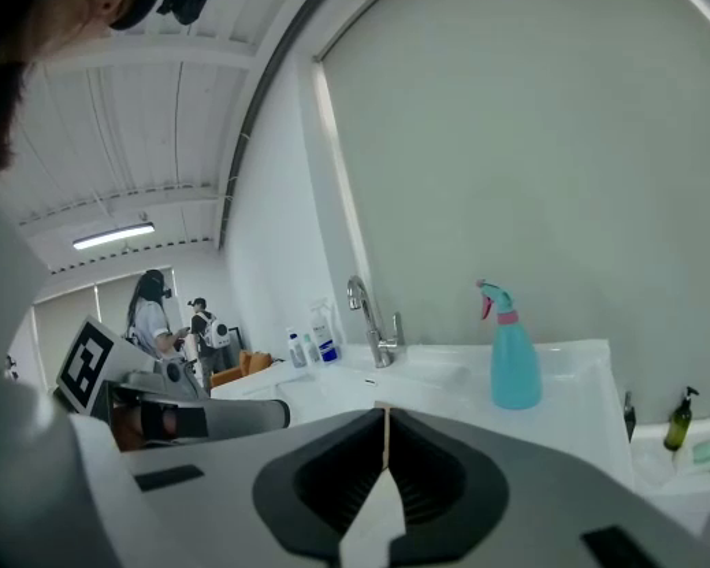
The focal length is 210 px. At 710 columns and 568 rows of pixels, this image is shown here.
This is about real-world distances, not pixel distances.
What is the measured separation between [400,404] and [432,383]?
97 mm

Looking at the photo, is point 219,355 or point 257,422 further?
point 219,355

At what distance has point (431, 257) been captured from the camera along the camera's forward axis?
66.0 centimetres

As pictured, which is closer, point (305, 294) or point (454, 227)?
point (454, 227)

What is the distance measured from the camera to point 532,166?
380 mm

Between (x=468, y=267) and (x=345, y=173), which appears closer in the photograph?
(x=468, y=267)

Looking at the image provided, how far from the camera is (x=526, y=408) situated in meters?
0.209

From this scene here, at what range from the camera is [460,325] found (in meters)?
0.604

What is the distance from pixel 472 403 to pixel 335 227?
0.792 m

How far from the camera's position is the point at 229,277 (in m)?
3.630

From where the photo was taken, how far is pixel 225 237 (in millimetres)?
3441

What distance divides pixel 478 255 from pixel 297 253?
80.2cm

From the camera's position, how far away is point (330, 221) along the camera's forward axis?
0.865 m

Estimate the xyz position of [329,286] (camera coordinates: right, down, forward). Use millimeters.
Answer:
(-104, 10, 830)

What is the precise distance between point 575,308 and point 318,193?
3.163 feet

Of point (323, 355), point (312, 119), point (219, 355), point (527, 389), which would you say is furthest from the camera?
point (219, 355)

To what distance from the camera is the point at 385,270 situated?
32.83 inches

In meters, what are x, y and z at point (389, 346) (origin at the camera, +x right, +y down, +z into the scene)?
(0.088, 0.165, 0.518)

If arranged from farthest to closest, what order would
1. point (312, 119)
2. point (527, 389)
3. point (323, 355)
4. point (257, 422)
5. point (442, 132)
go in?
point (312, 119) > point (323, 355) > point (442, 132) > point (527, 389) > point (257, 422)

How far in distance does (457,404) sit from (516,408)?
0.110 meters

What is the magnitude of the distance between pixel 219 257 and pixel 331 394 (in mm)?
4230

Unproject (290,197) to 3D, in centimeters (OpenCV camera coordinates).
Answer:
(-32.7, -43.4, 101.5)

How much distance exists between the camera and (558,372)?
0.233 meters
